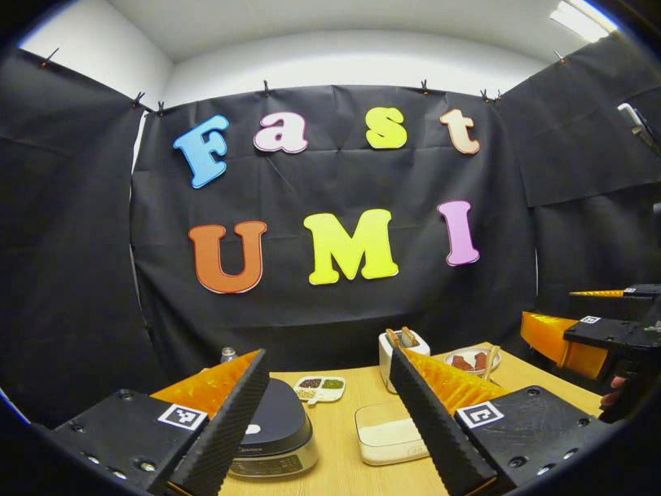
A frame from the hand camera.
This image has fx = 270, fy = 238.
(1) I need the actual distance from pixel (173, 175) to pixel (351, 73), not the on-screen one.
Solution: About 103.0 centimetres.
(2) Give an estimate of the distance between pixel (204, 297) and pixel (214, 392).
Solution: Around 91.4 centimetres.
(3) Depth to pixel (504, 135), please.
Solution: Close to 93.5 centimetres.
